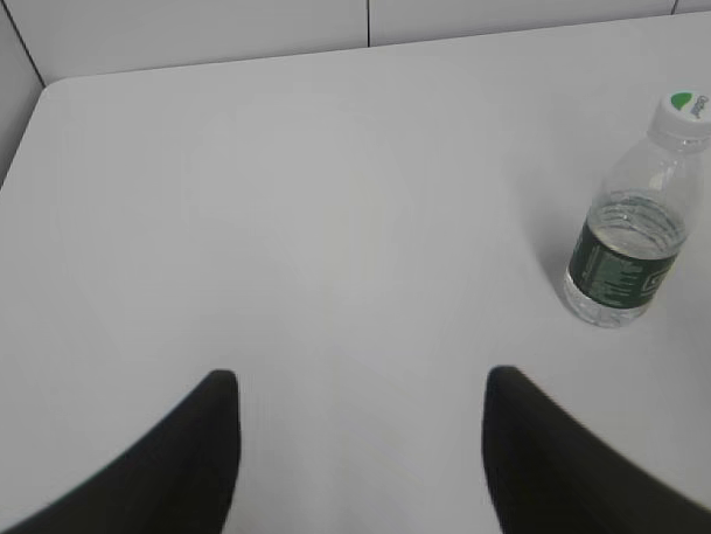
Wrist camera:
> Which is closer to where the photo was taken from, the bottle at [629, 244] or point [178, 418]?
point [178, 418]
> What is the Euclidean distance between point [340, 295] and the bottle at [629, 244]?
roughly 0.202 metres
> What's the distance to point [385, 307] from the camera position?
roughly 0.430 metres
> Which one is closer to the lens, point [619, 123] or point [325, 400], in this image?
point [325, 400]
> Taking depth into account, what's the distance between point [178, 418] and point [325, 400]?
roughly 0.292 metres
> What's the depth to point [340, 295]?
roughly 0.439 metres
